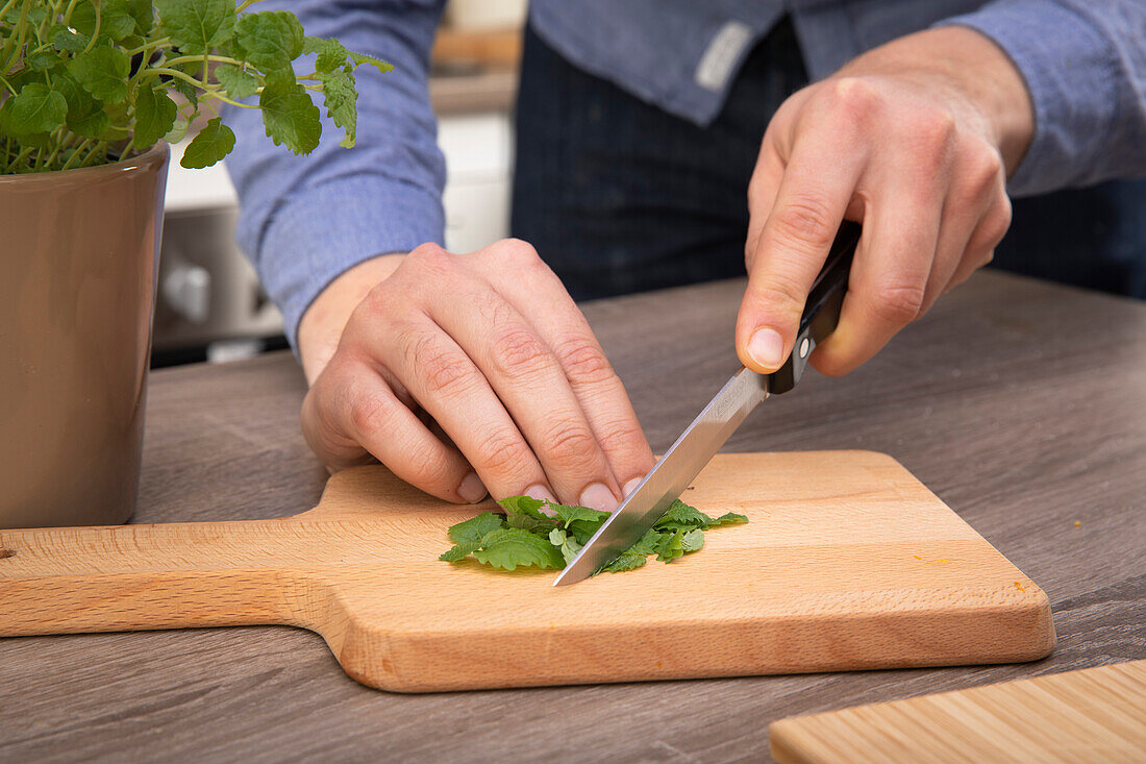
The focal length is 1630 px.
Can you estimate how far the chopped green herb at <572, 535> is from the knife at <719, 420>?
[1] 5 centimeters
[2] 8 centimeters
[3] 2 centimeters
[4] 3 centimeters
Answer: [2]
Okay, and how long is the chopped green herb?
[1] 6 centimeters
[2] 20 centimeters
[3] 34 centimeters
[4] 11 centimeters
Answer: [4]
